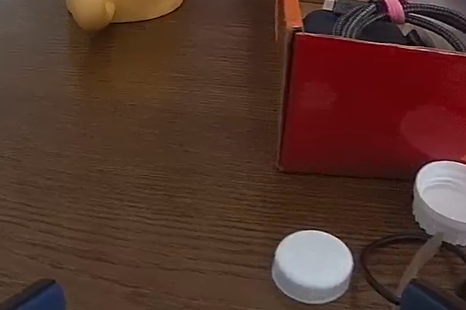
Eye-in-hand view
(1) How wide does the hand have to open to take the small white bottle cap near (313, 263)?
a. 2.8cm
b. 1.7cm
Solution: a
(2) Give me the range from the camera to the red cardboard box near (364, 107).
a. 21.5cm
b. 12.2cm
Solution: a
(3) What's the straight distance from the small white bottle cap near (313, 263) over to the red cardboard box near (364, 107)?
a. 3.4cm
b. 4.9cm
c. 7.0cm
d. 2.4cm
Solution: c
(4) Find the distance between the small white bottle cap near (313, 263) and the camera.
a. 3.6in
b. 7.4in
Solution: b
